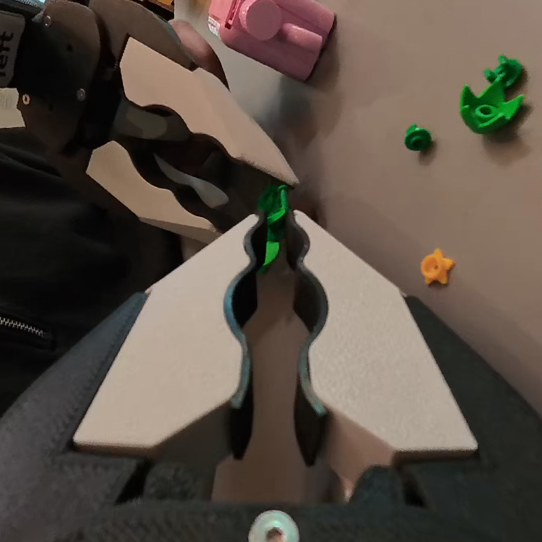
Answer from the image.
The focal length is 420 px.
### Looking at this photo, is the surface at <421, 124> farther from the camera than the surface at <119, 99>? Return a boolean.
false

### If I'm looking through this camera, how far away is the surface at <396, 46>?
Somewhere near 150 mm.

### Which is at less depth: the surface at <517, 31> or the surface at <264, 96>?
The surface at <517, 31> is the nearer one.

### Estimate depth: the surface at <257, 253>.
Roughly 127 mm from the viewpoint.

